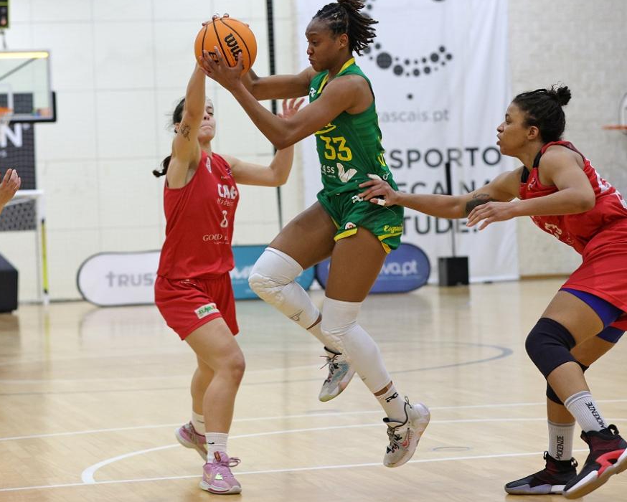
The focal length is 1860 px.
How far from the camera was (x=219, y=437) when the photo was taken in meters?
7.99

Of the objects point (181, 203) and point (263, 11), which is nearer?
point (181, 203)

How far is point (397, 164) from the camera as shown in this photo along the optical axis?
33.3 metres

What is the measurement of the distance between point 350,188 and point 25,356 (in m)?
10.1

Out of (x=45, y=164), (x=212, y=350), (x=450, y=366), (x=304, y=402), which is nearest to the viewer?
(x=212, y=350)

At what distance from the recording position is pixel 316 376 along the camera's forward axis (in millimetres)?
13997

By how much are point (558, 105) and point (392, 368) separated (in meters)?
7.35

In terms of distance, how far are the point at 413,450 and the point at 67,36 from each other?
25.0m

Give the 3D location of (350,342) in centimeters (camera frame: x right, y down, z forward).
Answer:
(16, 40, 811)

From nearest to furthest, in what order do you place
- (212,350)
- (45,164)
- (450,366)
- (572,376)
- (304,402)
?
(572,376) < (212,350) < (304,402) < (450,366) < (45,164)

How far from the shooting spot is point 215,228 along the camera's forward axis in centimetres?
846

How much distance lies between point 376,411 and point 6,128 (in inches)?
816

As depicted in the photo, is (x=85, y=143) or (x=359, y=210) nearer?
(x=359, y=210)

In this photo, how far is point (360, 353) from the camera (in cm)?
811

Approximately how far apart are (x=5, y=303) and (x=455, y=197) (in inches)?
774

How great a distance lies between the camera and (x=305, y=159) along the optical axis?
1273 inches

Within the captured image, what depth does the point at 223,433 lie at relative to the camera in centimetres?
802

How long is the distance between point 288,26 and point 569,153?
86.4 ft

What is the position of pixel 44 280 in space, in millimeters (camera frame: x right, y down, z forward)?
(-4367, 471, 30070)

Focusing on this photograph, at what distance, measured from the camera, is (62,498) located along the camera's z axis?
7.65m

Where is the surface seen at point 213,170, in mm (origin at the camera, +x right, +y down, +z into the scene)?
(-465, -375, 8628)

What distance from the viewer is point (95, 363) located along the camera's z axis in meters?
16.6

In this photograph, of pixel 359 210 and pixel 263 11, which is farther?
pixel 263 11
